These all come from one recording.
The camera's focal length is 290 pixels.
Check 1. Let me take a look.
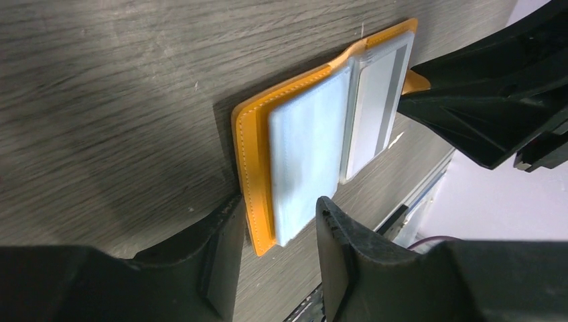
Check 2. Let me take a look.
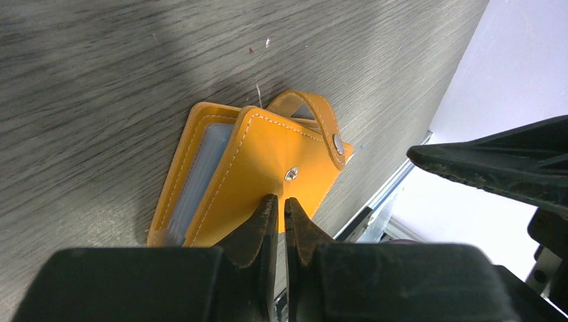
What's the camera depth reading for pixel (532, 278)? around 15 centimetres
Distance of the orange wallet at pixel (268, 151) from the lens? around 12 centimetres
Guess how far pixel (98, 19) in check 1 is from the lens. around 7 centimetres
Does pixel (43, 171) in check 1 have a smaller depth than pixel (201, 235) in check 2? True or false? true
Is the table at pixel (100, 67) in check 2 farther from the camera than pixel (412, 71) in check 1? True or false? false
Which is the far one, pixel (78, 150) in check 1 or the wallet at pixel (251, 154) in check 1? the wallet at pixel (251, 154) in check 1
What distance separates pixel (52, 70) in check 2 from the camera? around 7 centimetres
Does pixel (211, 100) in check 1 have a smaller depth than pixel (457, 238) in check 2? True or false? true
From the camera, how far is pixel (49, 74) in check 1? around 7 centimetres
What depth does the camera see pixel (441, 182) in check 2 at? around 58 centimetres
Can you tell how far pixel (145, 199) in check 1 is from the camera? around 11 centimetres
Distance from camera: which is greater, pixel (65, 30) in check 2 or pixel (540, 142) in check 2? pixel (540, 142) in check 2
